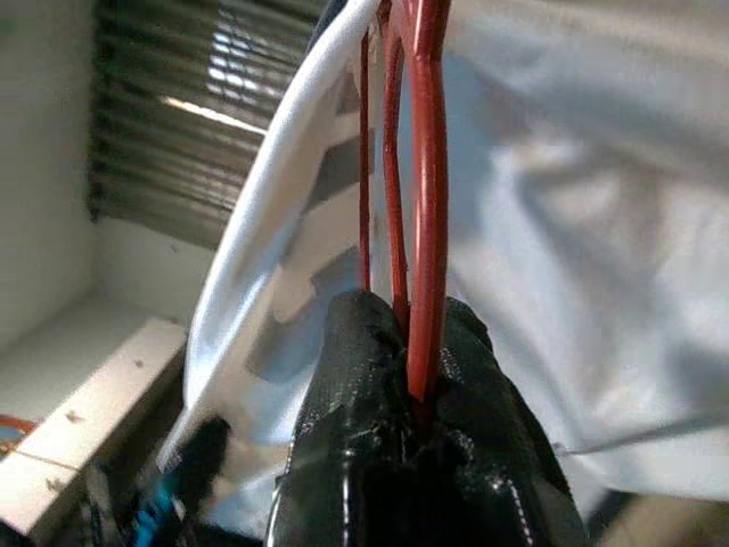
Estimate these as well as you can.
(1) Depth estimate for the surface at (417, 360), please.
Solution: 6.2 cm.
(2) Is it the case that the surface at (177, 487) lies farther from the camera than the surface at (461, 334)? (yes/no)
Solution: Yes.
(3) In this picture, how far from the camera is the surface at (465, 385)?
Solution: 6.4 cm.
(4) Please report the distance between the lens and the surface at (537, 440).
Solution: 6.1 cm.
